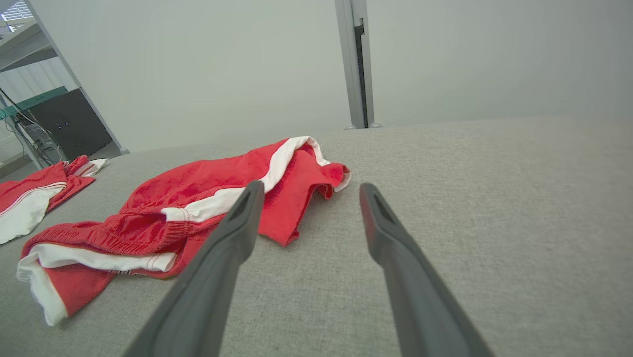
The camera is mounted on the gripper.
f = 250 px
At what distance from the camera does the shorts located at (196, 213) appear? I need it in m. About 0.214 metres.
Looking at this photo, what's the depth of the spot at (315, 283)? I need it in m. Around 0.180 metres.
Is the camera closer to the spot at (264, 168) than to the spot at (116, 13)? Yes
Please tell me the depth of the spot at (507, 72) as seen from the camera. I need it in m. Estimated at 0.527 metres.
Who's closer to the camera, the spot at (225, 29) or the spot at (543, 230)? The spot at (543, 230) is nearer the lens.
